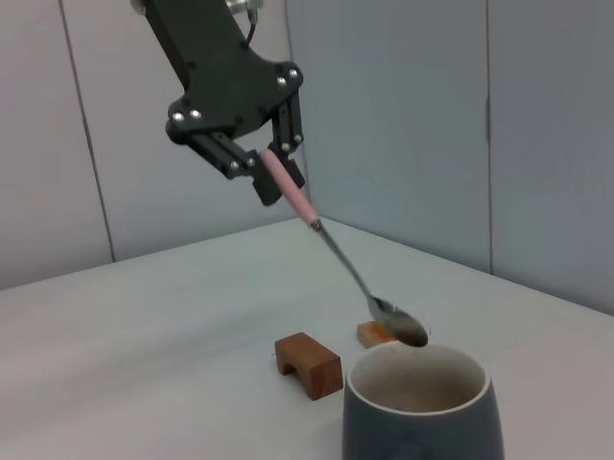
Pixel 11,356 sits 59.3cm from the camera.
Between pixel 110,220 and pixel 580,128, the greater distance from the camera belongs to pixel 110,220.
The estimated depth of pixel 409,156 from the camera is 75.4cm.
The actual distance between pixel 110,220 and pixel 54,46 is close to 25.1cm.
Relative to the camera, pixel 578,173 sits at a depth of 54.8cm.
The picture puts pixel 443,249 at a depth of 74.5cm.
